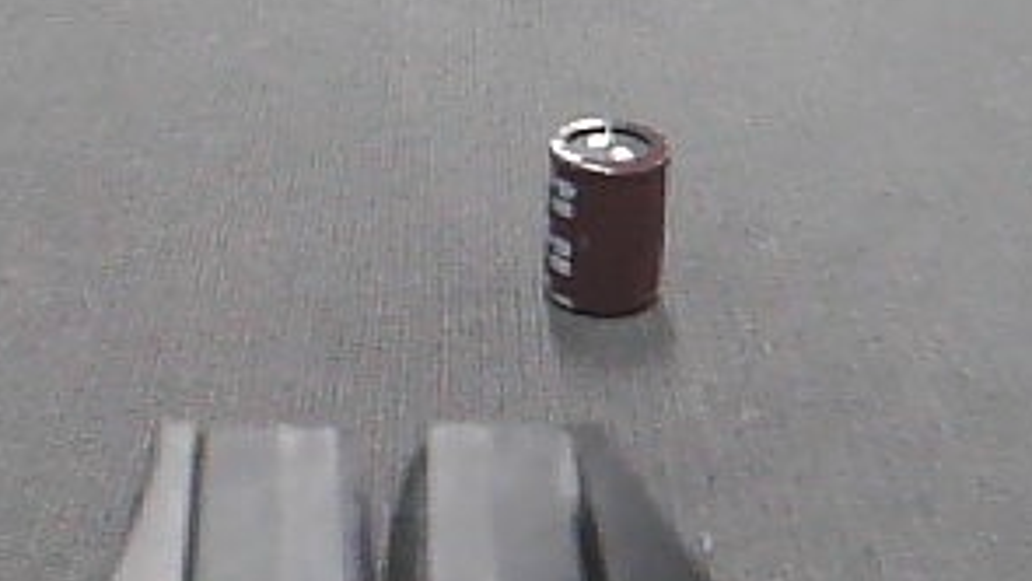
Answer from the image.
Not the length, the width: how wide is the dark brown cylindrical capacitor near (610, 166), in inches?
about 1 inch
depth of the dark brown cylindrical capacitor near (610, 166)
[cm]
about 42 centimeters
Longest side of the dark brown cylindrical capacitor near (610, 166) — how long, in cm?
about 5 centimeters
